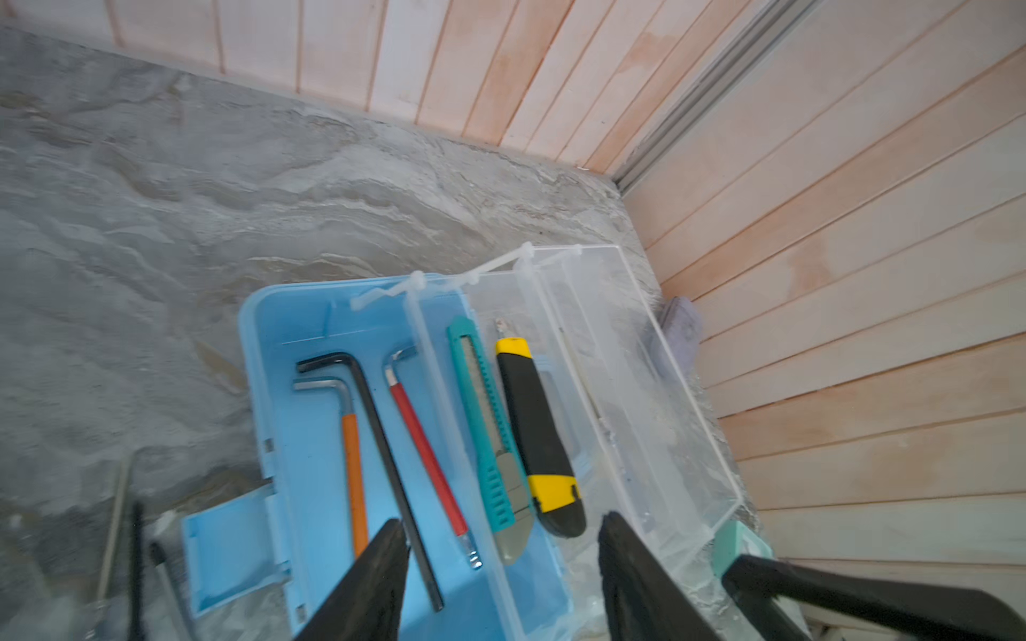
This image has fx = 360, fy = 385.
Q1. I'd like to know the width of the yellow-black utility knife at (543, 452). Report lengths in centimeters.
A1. About 3.3 centimeters.

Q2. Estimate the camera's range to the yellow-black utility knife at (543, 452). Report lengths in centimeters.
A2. About 25.9 centimeters.

